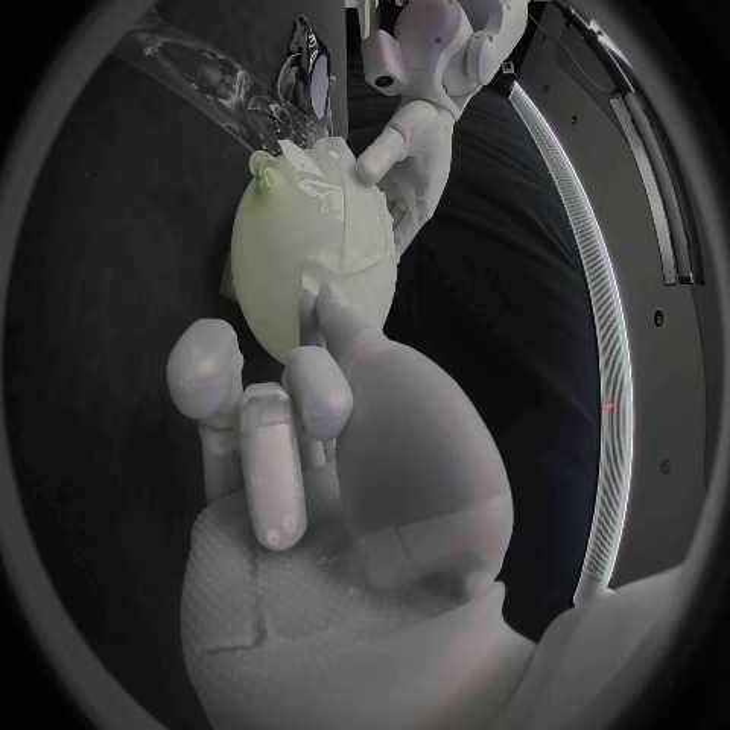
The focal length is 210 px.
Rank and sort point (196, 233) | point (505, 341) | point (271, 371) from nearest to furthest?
point (196, 233)
point (271, 371)
point (505, 341)

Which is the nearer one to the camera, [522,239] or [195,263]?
[195,263]

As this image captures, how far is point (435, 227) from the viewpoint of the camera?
0.833 meters

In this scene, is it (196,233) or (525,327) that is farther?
(525,327)

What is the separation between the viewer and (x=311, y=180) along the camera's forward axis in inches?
4.38

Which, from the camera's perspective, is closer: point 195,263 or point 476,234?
point 195,263

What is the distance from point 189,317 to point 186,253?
3.6cm

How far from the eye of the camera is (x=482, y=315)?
0.786 meters

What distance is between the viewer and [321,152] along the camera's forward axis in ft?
0.387

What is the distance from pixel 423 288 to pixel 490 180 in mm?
831

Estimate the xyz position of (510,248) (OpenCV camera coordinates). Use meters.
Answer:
(0.785, -0.483, 0.827)

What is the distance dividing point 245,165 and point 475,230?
1.044m

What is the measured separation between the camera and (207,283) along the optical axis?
12.8cm

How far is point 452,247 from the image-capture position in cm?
82.0

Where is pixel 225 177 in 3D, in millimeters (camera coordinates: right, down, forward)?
(-108, -122, 118)

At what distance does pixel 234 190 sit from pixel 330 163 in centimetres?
8.9

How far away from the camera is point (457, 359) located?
30.40 inches

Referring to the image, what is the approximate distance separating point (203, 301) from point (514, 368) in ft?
3.397

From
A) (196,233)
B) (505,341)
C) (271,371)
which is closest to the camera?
(196,233)

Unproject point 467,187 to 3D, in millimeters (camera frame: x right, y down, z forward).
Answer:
(596, -778, 871)

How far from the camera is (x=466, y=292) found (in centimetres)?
79.6

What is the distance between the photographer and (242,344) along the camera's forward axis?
0.622ft

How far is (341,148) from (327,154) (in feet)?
0.046
